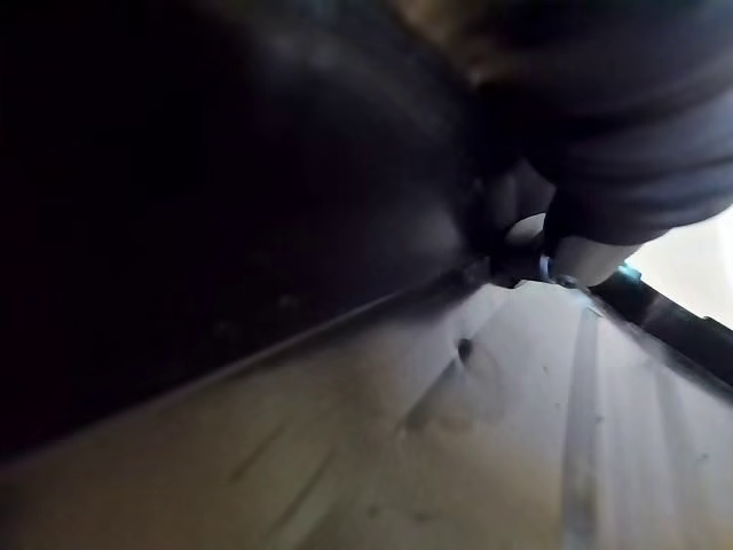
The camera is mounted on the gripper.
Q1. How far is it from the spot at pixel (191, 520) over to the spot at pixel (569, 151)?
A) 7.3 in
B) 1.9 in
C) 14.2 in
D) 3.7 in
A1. D)

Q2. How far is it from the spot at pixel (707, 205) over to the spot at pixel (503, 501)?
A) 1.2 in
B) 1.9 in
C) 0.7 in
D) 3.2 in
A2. D)

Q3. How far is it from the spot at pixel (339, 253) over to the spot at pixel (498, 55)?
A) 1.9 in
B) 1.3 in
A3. A)

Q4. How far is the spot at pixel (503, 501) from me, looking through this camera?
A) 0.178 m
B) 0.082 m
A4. B)

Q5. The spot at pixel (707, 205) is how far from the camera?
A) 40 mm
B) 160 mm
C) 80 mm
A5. C)

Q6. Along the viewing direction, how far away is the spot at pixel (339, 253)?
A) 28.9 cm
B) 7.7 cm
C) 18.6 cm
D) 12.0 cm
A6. B)

